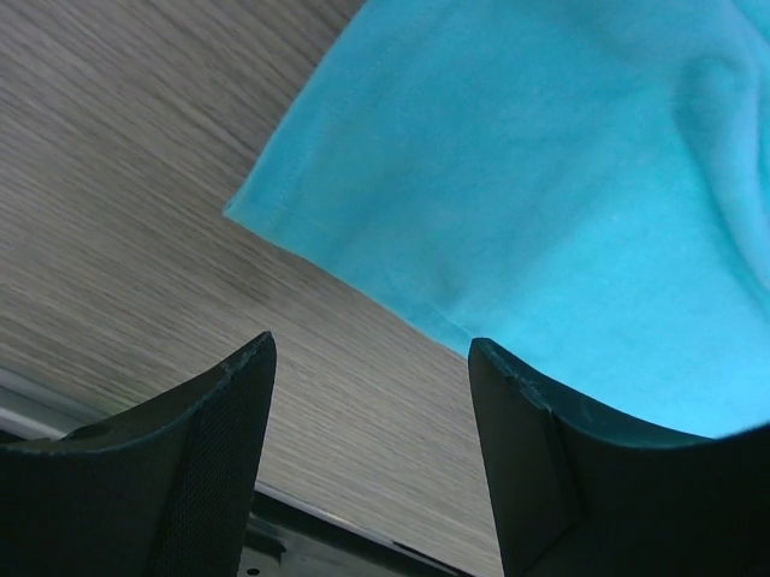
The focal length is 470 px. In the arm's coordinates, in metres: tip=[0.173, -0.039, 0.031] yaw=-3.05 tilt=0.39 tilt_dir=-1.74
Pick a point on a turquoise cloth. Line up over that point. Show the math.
Turquoise cloth: pixel (535, 174)
Where the gripper would land: (369, 313)
Error right in the image ≈ 0.052 m
Error up in the image ≈ 0.049 m
Image right, in the arm's axes = (cos(yaw), sin(yaw)) = (cos(-3.05), sin(-3.05)) = (-0.996, -0.091)
Image up, in the arm's axes = (-sin(yaw), cos(yaw)) = (0.091, -0.996)
Move = error right × image right + error up × image up = 0.052 × (-0.996, -0.091) + 0.049 × (0.091, -0.996) = (-0.047, -0.054) m
Target = tip + move = (0.173, -0.039) + (-0.047, -0.054) = (0.126, -0.093) m
Distance to move = √((-0.047)² + (-0.054)²) = 0.072 m
Lined up before moving (within 0.02 m)? 0.072 ≥ 0.02, so no
